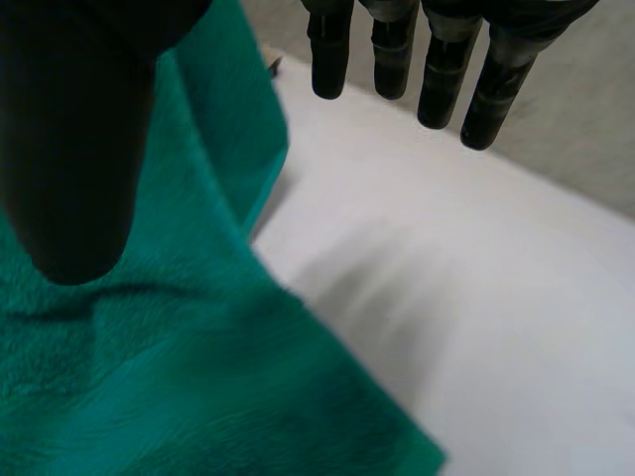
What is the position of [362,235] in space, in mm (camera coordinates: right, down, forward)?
(39, 1, 316)

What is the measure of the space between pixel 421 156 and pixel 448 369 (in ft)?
1.061

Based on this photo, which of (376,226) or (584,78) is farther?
(584,78)

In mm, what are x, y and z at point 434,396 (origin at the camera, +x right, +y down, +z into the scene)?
(66, 88, 213)

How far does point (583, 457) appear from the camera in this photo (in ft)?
0.677

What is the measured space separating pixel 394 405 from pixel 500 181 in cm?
39.2

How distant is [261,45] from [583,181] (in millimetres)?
611

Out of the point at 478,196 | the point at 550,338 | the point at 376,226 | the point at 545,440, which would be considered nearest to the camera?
the point at 545,440

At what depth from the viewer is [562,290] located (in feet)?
1.082

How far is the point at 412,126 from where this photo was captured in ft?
1.918

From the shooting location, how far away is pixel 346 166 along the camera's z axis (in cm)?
41.1

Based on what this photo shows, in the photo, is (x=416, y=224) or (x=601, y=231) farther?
(x=601, y=231)

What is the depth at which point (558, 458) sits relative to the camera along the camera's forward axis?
0.663 feet

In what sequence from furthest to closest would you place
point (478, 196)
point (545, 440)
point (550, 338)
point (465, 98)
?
point (465, 98) → point (478, 196) → point (550, 338) → point (545, 440)

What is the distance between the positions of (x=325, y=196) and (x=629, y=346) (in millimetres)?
263

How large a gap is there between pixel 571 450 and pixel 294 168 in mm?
292

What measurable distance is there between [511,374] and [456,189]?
24.3 centimetres

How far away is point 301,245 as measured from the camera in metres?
0.286

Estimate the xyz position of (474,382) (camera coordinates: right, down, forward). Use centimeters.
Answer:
(9.4, 8.6, 22.7)

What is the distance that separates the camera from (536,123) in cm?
54.7

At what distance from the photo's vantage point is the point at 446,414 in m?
0.206

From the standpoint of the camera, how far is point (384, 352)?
22.8cm

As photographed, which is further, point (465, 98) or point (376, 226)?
point (465, 98)
